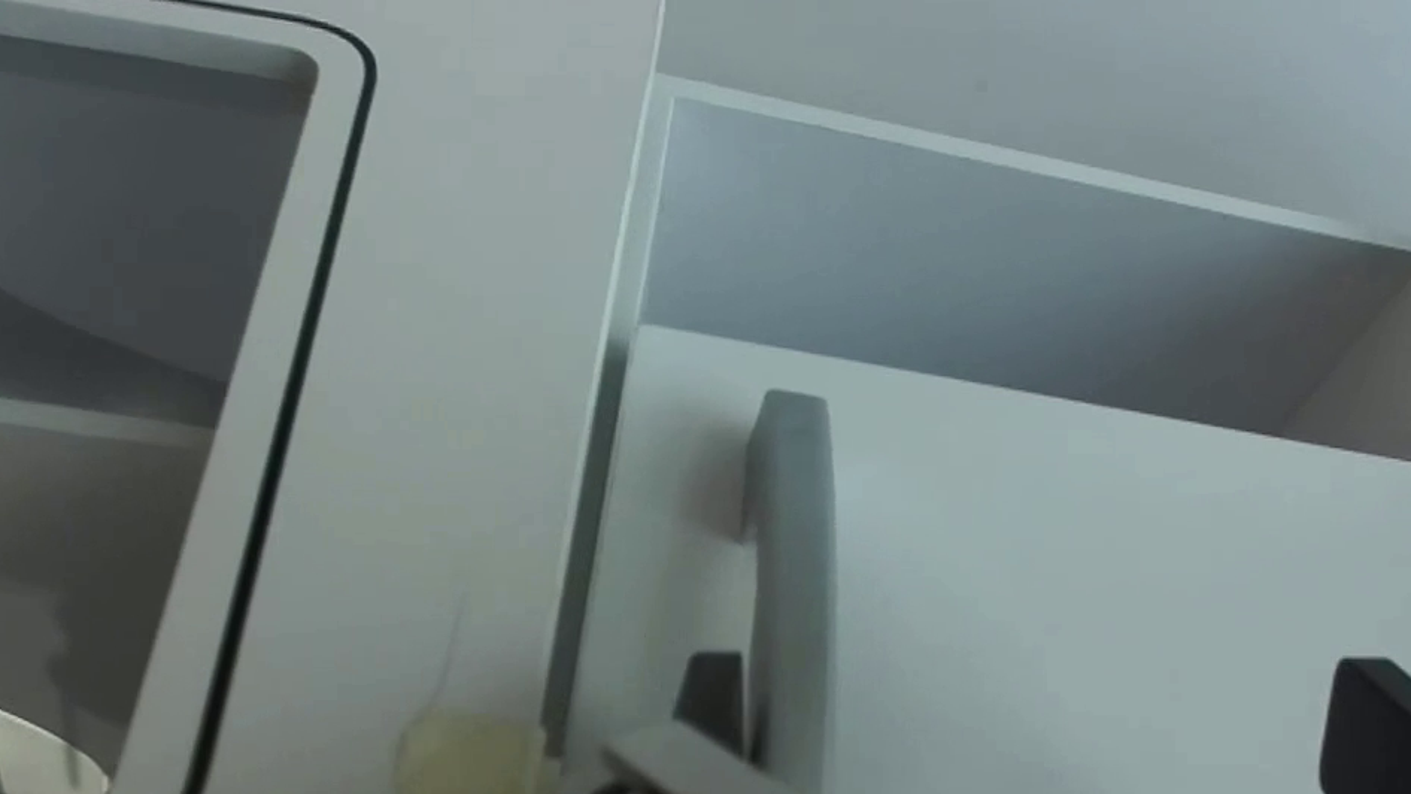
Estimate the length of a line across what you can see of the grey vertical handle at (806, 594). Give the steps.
Real size ≈ 1.2 cm
Edges: (757, 595), (834, 594)
Size in pixels = √((834 - 757)² + (595 - 594)²) = 77 px
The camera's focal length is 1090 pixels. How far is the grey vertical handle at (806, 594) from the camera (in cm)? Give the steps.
Distance = focal length × real size / size in pixels = 1090 × 1.2 / 77 = 17.0 cm
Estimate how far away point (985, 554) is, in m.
0.223
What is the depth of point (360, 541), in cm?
18.5
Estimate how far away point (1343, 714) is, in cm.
15.8
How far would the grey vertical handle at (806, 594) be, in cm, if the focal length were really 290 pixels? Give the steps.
Distance = focal length × real size / size in pixels = 290 × 1.2 / 77 = 4.5 cm
